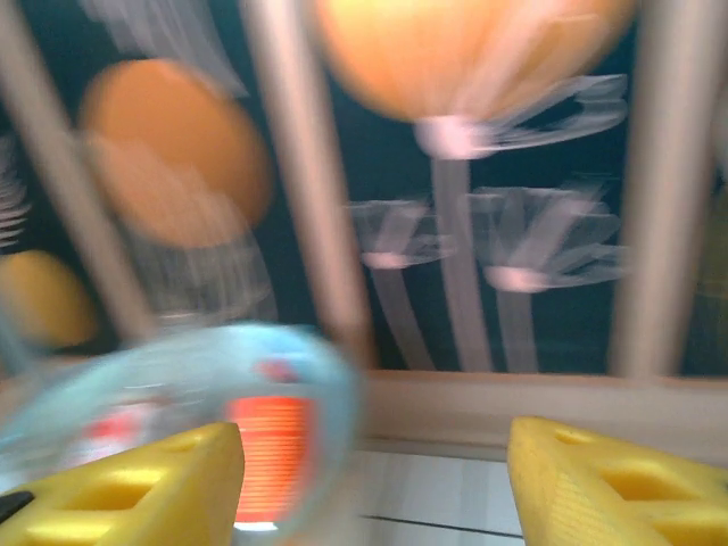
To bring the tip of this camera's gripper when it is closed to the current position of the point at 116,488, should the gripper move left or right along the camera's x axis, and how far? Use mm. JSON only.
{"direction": "left", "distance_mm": 42}

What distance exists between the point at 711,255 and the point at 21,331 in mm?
999

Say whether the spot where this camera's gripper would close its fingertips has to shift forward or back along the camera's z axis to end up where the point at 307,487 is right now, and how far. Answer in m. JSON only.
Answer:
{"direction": "forward", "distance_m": 0.174}

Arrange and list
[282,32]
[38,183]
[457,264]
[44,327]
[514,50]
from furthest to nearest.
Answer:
[44,327] > [38,183] > [457,264] > [282,32] > [514,50]

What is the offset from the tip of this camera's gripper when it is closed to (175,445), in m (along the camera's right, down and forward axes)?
(-0.036, -0.004, -0.013)

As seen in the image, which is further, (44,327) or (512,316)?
(44,327)

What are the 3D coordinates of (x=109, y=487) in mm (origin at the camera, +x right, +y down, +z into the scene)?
(-40, 33, 70)

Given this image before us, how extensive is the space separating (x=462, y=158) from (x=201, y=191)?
12.44 inches

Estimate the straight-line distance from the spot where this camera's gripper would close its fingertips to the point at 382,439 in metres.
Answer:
0.591

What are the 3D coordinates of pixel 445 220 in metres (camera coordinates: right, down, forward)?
(0.089, -0.063, 0.490)

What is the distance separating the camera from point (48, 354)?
803mm

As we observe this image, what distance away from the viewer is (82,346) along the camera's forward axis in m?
0.766

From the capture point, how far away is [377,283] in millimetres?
552

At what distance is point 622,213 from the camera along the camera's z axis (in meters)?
0.439

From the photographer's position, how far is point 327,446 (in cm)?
28.5

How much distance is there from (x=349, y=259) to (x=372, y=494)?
0.987 ft

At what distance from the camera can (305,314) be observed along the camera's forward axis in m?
0.604

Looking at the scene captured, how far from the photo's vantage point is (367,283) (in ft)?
1.821

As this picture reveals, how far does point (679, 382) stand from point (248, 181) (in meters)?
0.550

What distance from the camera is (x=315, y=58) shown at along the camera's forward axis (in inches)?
17.46

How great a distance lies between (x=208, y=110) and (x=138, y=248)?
239 mm

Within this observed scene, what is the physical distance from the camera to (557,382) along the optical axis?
0.551 meters

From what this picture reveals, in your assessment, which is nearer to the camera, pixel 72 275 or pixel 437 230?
pixel 437 230

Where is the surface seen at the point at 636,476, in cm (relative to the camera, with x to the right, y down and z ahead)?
(4.3, 3.1, 7.0)

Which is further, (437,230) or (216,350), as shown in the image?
(437,230)

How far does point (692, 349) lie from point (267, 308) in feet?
1.670

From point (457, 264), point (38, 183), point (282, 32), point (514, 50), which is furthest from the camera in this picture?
point (38, 183)
